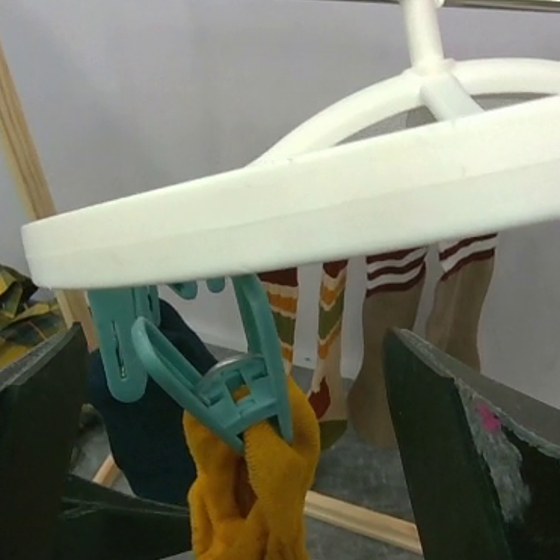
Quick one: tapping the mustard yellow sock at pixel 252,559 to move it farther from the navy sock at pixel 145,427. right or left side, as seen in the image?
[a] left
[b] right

a

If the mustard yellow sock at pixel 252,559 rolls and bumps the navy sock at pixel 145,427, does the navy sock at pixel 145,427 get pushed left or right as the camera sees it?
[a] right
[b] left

b

